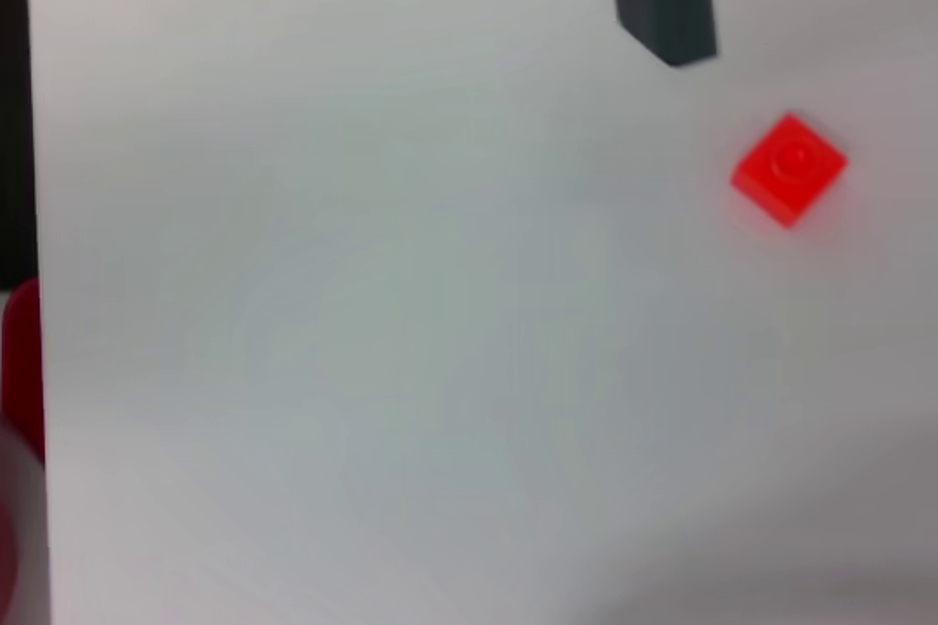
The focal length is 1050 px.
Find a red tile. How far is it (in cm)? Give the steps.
Location: (786, 168)
Edge pixels: (758, 142), (819, 198)
Span in pixels = sqrt((819 - 758)^2 + (198 - 142)^2) = 83 px
Real span: about 1.7 cm
Distance from the camera = focal length * real span / span in pixels = 1050 * 1.7 / 83 = 21.5 cm
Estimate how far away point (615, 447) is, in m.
0.22
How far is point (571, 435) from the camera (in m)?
0.22
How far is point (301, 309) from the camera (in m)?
0.24
